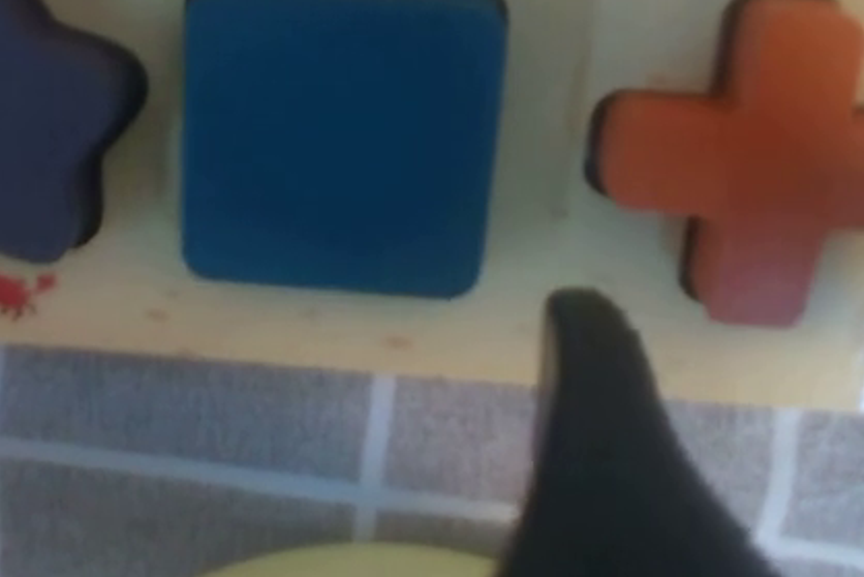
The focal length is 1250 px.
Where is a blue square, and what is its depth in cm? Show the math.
Position in the image: (344, 94)
Opposite edges: (185, 120), (494, 141)
Span in pixels = √((494 − 185)² + (141 − 120)²) = 310 px
Physical span ≈ 3.3 cm
Depth = focal length × physical span ÷ span in pixels = 1250 × 3.3 ÷ 310 = 13.3 cm
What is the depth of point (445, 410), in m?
0.152
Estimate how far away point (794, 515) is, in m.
0.153
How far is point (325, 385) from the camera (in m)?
0.152
